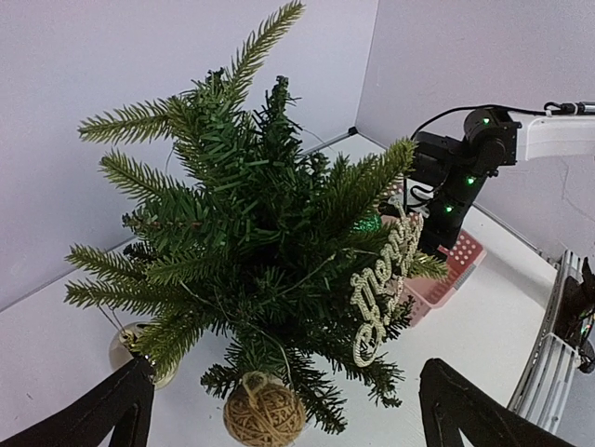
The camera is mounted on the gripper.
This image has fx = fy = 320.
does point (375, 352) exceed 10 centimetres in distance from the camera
Yes.
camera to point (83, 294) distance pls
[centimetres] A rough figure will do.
14 centimetres.
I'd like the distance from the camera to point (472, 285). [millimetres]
557 millimetres.
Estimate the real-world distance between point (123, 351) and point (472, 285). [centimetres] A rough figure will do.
61 centimetres.
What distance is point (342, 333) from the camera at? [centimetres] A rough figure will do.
18 centimetres.
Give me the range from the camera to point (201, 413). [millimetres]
370 millimetres.
